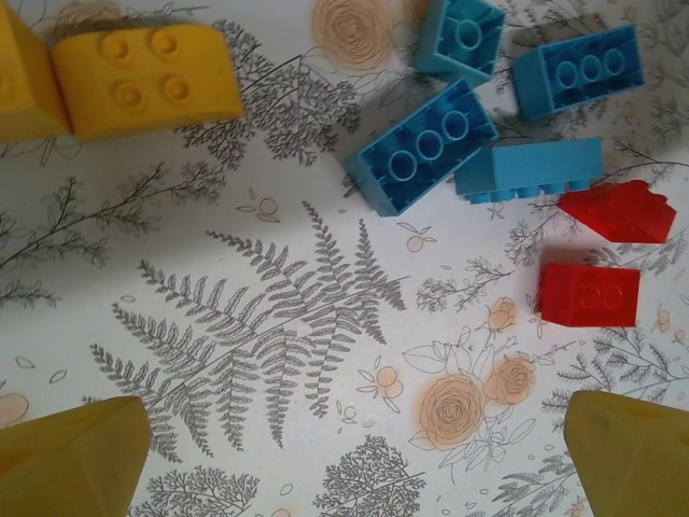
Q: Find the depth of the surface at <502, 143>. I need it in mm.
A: Looking through the camera, the surface at <502, 143> is about 220 mm away.
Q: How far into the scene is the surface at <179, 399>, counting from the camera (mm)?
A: The surface at <179, 399> is at a depth of 177 mm.
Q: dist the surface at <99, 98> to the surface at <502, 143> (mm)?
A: The real-world distance between the surface at <99, 98> and the surface at <502, 143> is approximately 184 mm.
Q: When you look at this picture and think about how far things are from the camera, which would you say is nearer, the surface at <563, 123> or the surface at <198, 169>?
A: When the surface at <563, 123> and the surface at <198, 169> are compared by distance to the camera, the closer is the surface at <198, 169>.
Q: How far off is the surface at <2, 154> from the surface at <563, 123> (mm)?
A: In the real scene, the surface at <563, 123> and the surface at <2, 154> are separated by 262 mm, point to point.
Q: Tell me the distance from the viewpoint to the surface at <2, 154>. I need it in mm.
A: From the viewpoint of this photo, the surface at <2, 154> is 152 mm away.
